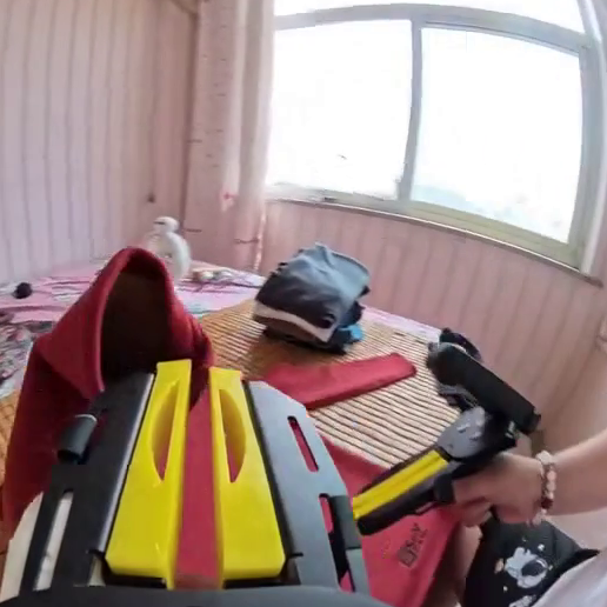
**Which is nearer to us in this shot, the point at (359, 227) or the point at (0, 345)?
(A) the point at (0, 345)
(B) the point at (359, 227)**
A

**distance from camera to the point at (326, 119)?
(A) 0.53m
(B) 2.09m
(C) 1.05m**
B

**In this picture, how far from the camera is the point at (297, 286)?
(A) 0.28m
(B) 0.94m
(C) 0.41m
(D) 0.62m**
B

**What distance is the point at (141, 111) from the camera at?
(A) 0.39m
(B) 4.11m
(C) 1.88m
(D) 0.86m**
C

**Quick one: depth of the point at (300, 324)?
(A) 0.23m
(B) 0.90m
(C) 1.77m
(D) 0.46m**
B

